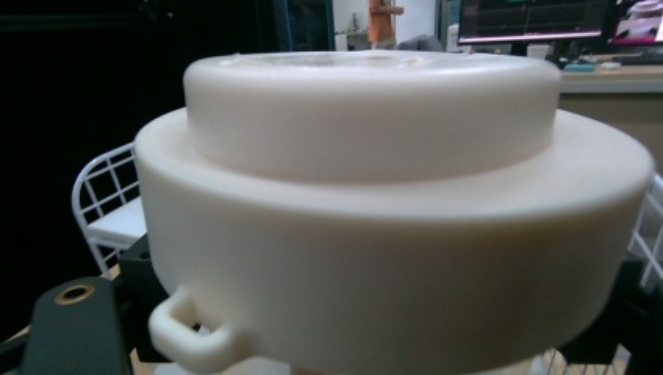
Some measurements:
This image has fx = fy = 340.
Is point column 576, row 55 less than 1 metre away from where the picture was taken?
no
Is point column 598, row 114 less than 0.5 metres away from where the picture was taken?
no
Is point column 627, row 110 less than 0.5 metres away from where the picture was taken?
no
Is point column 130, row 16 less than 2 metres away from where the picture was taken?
yes
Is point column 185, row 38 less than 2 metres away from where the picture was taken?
yes
